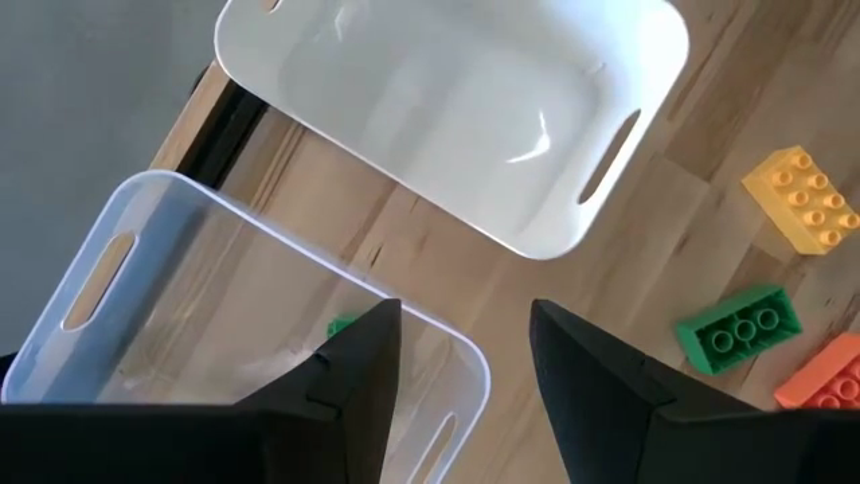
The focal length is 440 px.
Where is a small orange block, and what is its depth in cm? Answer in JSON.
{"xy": [789, 187], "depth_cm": 27.0}
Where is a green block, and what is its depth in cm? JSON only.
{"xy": [750, 321], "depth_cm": 27.1}
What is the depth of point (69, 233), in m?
1.04
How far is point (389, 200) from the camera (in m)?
0.28
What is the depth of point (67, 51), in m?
1.03
